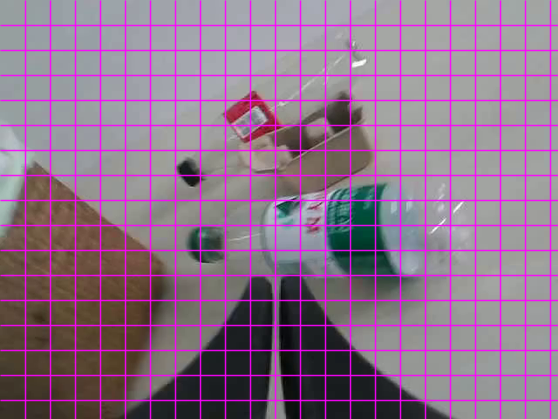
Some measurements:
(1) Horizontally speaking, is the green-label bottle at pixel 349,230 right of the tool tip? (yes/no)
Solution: yes
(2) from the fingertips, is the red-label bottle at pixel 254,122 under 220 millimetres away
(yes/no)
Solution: no
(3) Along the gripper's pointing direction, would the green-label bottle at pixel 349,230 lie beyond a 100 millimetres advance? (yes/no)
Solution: yes
